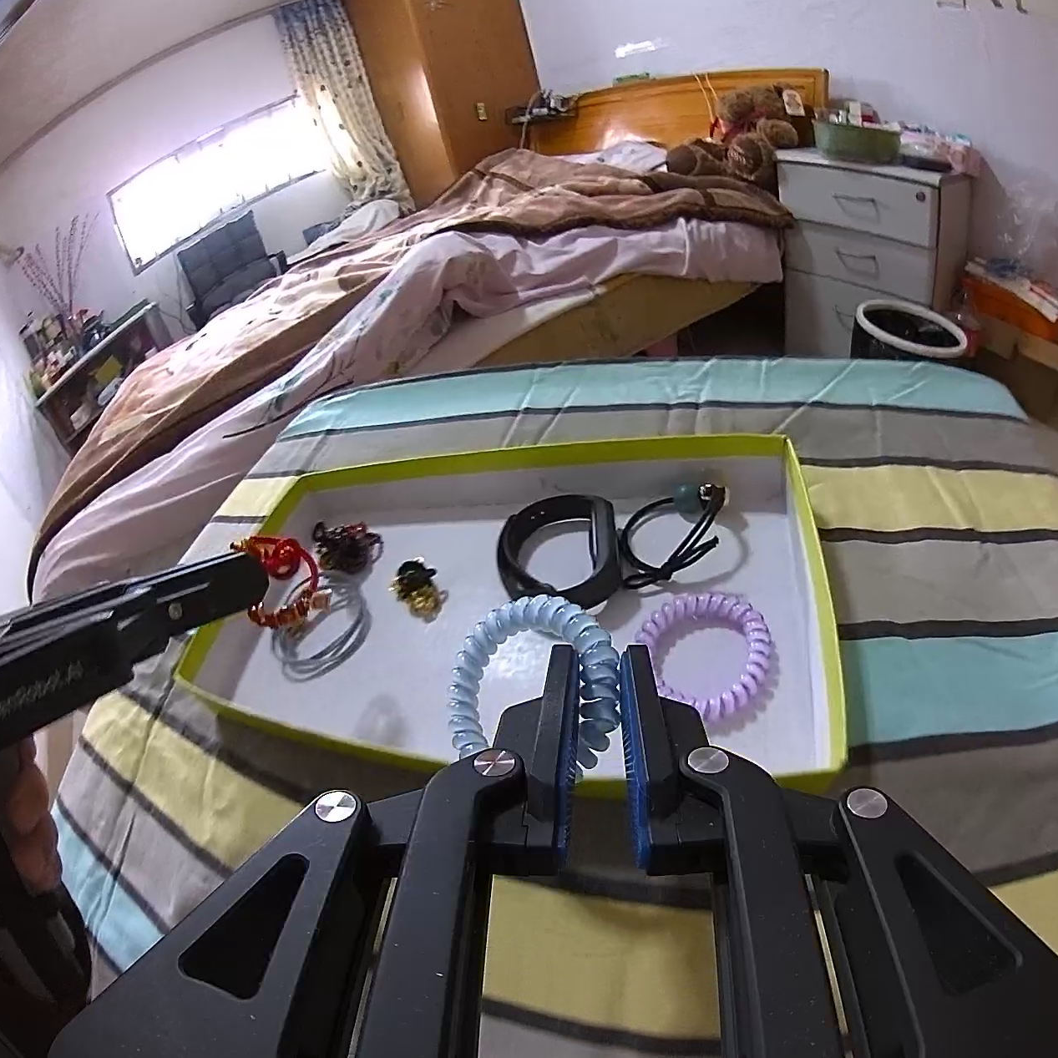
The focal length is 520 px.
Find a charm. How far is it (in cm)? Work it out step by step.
Location: (414, 584)
Endpoints: (399, 566), (439, 607)
Apparent size = sqrt((439 - 399)^2 + (607 - 566)^2) = 57 px
Physical size: about 2.6 cm
Depth = focal length * physical size / apparent size = 520 * 2.6 / 57 = 23.7 cm
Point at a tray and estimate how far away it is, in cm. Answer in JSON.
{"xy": [442, 509], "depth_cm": 27.4}
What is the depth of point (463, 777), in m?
0.074
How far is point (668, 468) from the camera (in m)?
0.239
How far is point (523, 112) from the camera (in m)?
1.767
